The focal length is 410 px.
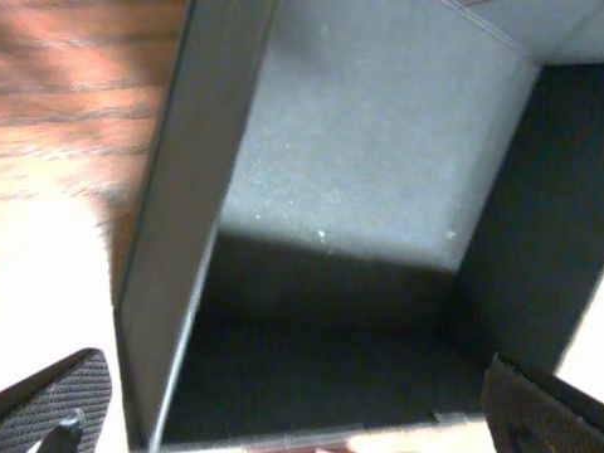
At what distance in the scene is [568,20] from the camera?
0.18 metres

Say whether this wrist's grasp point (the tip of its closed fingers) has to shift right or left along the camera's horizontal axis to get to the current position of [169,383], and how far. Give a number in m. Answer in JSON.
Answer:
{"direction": "left", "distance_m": 0.030}

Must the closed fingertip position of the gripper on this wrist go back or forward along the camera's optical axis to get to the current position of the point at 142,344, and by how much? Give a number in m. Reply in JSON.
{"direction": "forward", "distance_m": 0.030}

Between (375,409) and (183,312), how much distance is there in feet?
0.32

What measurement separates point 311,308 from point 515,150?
14.9 centimetres

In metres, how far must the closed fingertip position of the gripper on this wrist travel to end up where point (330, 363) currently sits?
0.10

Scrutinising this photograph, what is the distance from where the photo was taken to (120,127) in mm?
150

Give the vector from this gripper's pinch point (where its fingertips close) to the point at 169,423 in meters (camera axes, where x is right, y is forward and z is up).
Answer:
(-0.036, 0.022, -0.024)

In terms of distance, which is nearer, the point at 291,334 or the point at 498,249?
the point at 291,334

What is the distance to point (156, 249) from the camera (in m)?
0.13

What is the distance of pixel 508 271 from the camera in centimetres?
23.0

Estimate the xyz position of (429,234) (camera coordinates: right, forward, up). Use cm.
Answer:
(7.3, 23.7, -0.5)

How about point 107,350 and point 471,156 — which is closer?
point 107,350

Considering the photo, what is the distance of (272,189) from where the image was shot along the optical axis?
18.3 centimetres

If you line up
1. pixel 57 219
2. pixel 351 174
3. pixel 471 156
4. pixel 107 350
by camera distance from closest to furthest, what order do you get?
pixel 57 219
pixel 107 350
pixel 351 174
pixel 471 156

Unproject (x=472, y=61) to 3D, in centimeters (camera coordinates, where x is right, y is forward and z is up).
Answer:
(8.7, 21.1, 8.5)

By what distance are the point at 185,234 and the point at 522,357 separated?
0.629 feet

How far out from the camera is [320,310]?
21.9 centimetres

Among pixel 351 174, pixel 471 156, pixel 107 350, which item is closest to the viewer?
pixel 107 350

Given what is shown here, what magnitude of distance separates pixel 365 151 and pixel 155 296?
0.12m

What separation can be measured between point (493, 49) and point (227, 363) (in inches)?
7.99

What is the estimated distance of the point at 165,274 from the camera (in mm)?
117

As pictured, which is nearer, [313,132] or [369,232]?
[313,132]

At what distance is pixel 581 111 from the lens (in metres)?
0.21

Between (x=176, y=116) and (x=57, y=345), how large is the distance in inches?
4.22

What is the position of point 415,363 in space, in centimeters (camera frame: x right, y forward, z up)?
(5.9, 21.2, -7.1)

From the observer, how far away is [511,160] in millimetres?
240
